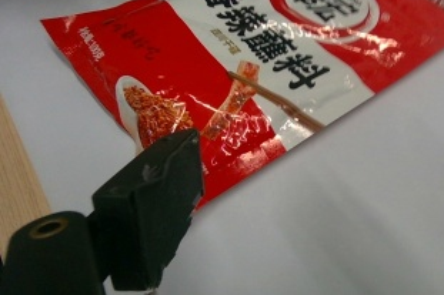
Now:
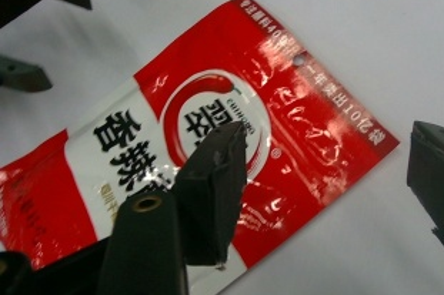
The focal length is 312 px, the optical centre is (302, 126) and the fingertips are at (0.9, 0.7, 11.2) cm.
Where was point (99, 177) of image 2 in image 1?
[207, 23]
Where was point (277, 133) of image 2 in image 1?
[383, 5]
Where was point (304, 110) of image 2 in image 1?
out of view
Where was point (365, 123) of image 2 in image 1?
out of view
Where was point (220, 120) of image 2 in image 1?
out of view
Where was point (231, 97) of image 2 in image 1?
out of view
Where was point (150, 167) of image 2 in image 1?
[262, 21]
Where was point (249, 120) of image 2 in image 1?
out of view
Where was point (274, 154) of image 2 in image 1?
[384, 18]
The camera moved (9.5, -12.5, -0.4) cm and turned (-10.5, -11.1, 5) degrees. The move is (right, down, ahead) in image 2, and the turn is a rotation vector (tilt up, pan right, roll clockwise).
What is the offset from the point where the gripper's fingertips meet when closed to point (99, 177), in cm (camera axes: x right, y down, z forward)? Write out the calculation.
Match in image 1: (207, 23)
Lens distortion: small
Without the rotation = (207, 23) rotated by (10.5, 11.1, -5) degrees = (254, -32)
Disparity in y = -32 − 177 = -209 px
Pixels from centre = -32 − 126 = -158 px
Depth = (focal length × move down − pixels from centre × move ahead) / disparity = (312 × (-12.5) − (-158) × (-0.4)) / (-209) = (-3900 − 63.2) / (-209) = -3963.2 / (-209) = 19.0 cm
Right of the camera = (x − centre x) × depth / focal length = (99 − 302) × 19.0 / 312 = -12.4 cm
Down from the camera = (y − centre y) × depth / focal length = (177 − 126) × 19.0 / 312 = 3.1 cm
From the fingertips = (right, down, depth) − fingertips = (-12.4, 3.1, 19.0) − (0.9, 0.7, 11.2) = (-13.3, 2.4, 7.8) cm
Between the fingers? no
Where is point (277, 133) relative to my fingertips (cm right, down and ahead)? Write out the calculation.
Match in image 1: (383, 5)
Lens distortion: small
Without the rotation = (383, 5) rotated by (10.5, 11.1, -5) degrees = (448, -90)
Disparity in y = -90 − 133 = -223 px
Pixels from centre = -90 − 126 = -216 px
Depth = (focal length × move down − pixels from centre × move ahead) / disparity = (312 × (-12.5) − (-216) × (-0.4)) / (-223) = (-3900 − 86.4) / (-223) = -3986.4 / (-223) = 17.9 cm
Right of the camera = (x − centre x) × depth / focal length = (277 − 302) × 17.9 / 312 = -1.4 cm
Down from the camera = (y − centre y) × depth / focal length = (133 − 126) × 17.9 / 312 = 0.4 cm
From the fingertips = (right, down, depth) − fingertips = (-1.4, 0.4, 17.9) − (0.9, 0.7, 11.2) = (-2.3, -0.3, 6.7) cm
Between the fingers? no
